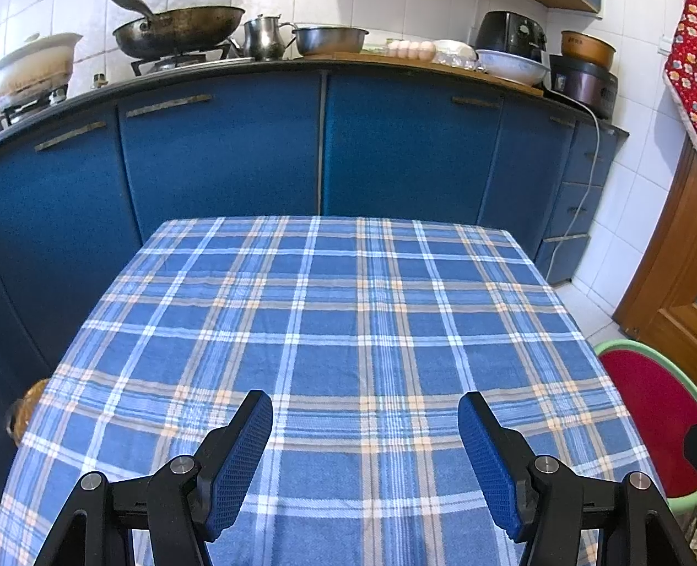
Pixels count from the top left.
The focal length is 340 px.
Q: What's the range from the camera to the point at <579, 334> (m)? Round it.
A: approximately 0.31 m
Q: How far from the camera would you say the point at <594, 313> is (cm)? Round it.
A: approximately 121 cm
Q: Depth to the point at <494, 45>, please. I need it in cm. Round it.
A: approximately 86 cm
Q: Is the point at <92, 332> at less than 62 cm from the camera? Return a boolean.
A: true
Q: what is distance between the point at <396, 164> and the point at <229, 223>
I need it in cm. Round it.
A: approximately 40 cm
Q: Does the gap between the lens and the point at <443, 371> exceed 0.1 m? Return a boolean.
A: true
